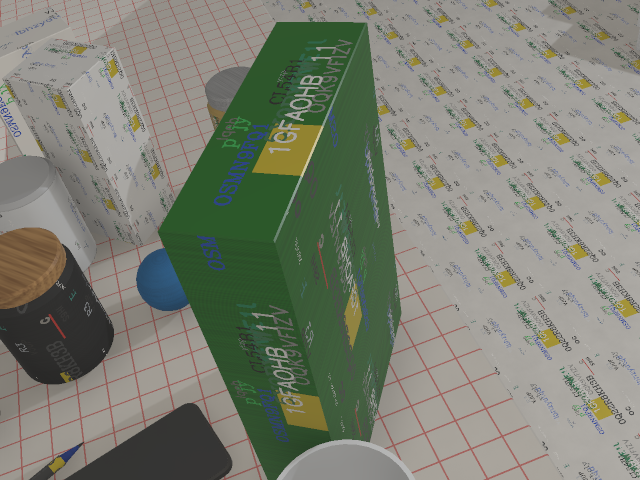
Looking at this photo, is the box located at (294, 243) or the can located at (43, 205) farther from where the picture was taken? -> can
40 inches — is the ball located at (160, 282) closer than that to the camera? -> yep
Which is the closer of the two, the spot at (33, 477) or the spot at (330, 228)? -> spot at (330, 228)
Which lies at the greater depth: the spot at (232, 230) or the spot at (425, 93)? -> spot at (425, 93)
